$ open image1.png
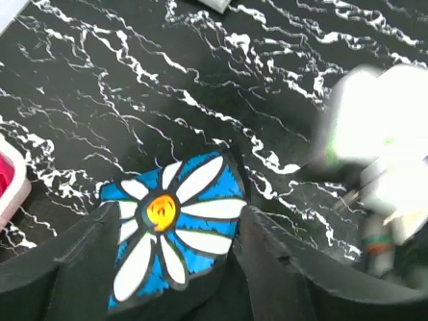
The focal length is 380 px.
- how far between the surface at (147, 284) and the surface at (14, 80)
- 40.7 centimeters
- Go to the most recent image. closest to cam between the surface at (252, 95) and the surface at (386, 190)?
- the surface at (386, 190)
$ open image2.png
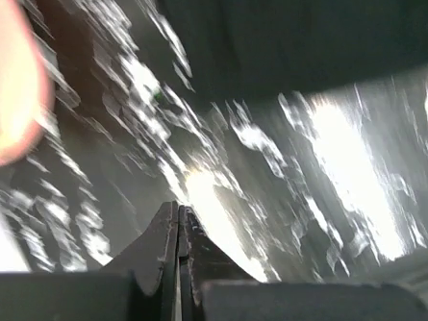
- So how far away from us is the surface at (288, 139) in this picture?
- 41.2 centimeters
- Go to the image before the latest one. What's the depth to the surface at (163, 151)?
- 56.1 centimeters
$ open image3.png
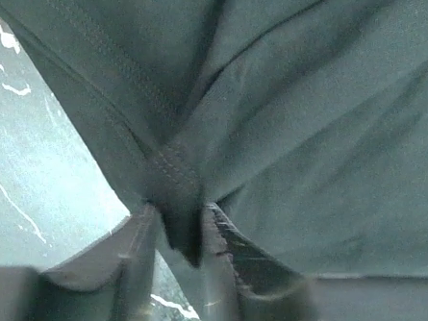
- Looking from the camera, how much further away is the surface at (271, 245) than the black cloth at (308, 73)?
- 5.2 centimeters
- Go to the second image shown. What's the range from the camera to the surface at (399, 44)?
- 39.5 centimeters
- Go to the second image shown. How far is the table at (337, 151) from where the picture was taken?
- 40.9 centimeters
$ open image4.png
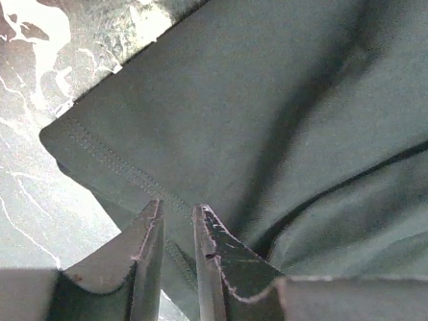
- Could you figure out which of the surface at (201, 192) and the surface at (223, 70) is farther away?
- the surface at (201, 192)
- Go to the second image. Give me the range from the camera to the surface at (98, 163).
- 43.3 centimeters
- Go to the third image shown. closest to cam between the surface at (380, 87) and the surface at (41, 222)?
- the surface at (380, 87)
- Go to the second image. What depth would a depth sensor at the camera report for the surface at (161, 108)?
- 42.2 centimeters
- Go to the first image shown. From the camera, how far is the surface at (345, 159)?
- 15.6 centimeters
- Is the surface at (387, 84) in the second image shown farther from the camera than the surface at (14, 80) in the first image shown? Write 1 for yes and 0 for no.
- 0
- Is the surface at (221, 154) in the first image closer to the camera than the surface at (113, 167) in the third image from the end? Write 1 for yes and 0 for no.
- 0
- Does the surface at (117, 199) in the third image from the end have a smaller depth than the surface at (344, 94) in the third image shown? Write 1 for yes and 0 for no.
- 0
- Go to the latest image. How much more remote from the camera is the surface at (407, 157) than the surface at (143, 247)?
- 8.6 centimeters
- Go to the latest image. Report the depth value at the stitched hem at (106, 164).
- 17.4 centimeters
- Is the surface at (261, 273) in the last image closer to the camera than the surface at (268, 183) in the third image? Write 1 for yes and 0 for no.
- 1
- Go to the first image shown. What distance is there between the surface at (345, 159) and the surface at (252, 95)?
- 43.4 centimeters
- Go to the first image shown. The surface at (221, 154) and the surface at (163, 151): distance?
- 10.4 centimeters
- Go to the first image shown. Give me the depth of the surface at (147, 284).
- 43.2 centimeters
